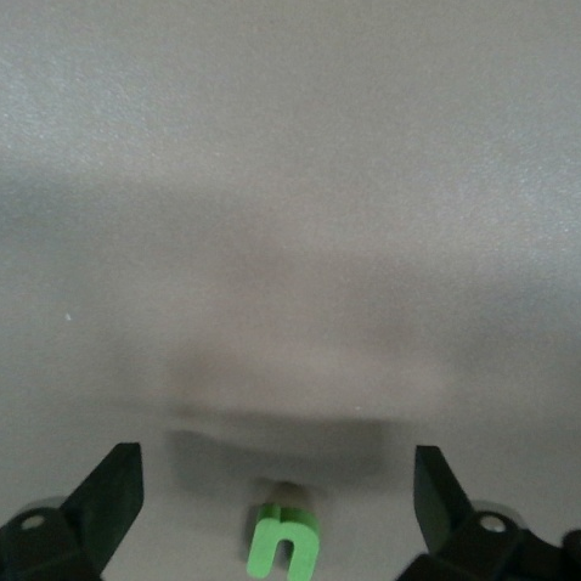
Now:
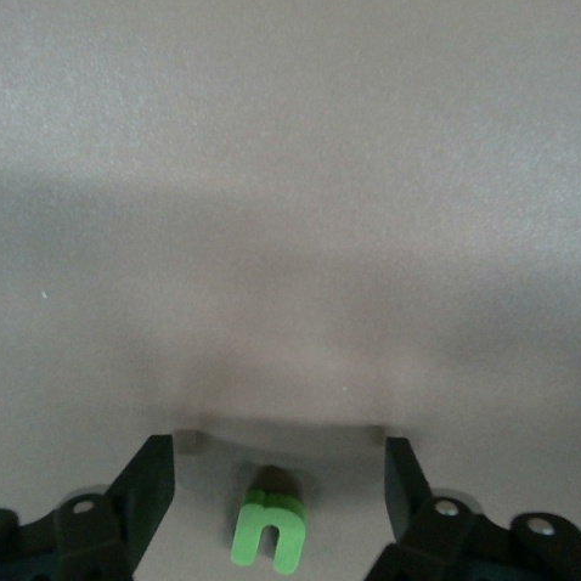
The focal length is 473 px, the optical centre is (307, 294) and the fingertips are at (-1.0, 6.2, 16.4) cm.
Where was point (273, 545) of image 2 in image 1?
[287, 558]
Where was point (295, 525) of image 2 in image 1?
[310, 539]
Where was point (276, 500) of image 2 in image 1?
[291, 514]
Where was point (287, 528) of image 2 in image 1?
[302, 541]
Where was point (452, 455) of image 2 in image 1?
[459, 455]
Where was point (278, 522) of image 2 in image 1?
[293, 536]
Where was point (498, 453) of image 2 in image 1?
[511, 456]
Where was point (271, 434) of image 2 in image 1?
[278, 436]
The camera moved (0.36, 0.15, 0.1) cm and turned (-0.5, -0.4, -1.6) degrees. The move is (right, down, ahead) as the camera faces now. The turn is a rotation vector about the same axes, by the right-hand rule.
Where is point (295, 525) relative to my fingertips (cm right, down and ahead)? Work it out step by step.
Same point in image 1: (310, 539)
Lens distortion: small
Without the rotation = (310, 539) rotated by (0.5, 0.4, 1.6) degrees = (307, 534)
Parallax in x = 307 - 295 = 12 px
Pixels from centre = 307 - 307 = 0 px
Depth = (focal length * move right - pixels from centre * move ahead) / parallax = (473 * 0.36 - 0 * 0.1) / 12 = (170.28 - 0) / 12 = 170.28 / 12 = 14.2 cm
Right of the camera = (x - centre x) * depth / focal length = (295 - 307) * 14.2 / 473 = -0.4 cm
Down from the camera = (y - centre y) * depth / focal length = (525 - 294) * 14.2 / 473 = 6.9 cm
Offset = (right, down, depth) - fingertips = (-0.4, 6.9, 14.2) - (-1.0, 6.2, 16.4) = (0.6, 0.7, -2.2) cm
Is that point where the fingertips would close? yes
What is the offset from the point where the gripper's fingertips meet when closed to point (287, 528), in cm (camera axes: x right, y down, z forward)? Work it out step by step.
Same point in image 1: (302, 541)
Lens distortion: small
Without the rotation = (302, 541) rotated by (0.5, 0.4, 1.6) degrees = (299, 536)
Parallax in x = 299 - 287 = 12 px
Pixels from centre = 299 - 307 = -8 px
Depth = (focal length * move right - pixels from centre * move ahead) / parallax = (473 * 0.36 - (-8) * 0.1) / 12 = (170.28 - (-0.8)) / 12 = 171.08 / 12 = 14.3 cm
Right of the camera = (x - centre x) * depth / focal length = (287 - 307) * 14.3 / 473 = -0.6 cm
Down from the camera = (y - centre y) * depth / focal length = (528 - 294) * 14.3 / 473 = 7.1 cm
Offset = (right, down, depth) - fingertips = (-0.6, 7.1, 14.3) - (-1.0, 6.2, 16.4) = (0.4, 0.9, -2.1) cm
Is that point where the fingertips would close? yes
